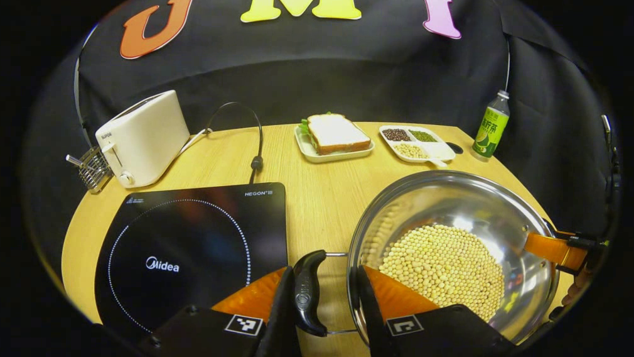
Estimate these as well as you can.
[request] Find the distance between the point at (179, 278) and the camera.
1. 125mm
2. 200mm
[reply] 1.
[request] Any idea how far the light wooden bench at (326, 207) is from the point at (338, 241)?
1. 29mm
2. 41mm
3. 84mm
4. 59mm
[reply] 4.
[request] Along the viewing direction, how far away is the light wooden bench at (326, 207)?
1. 480mm
2. 258mm
[reply] 2.
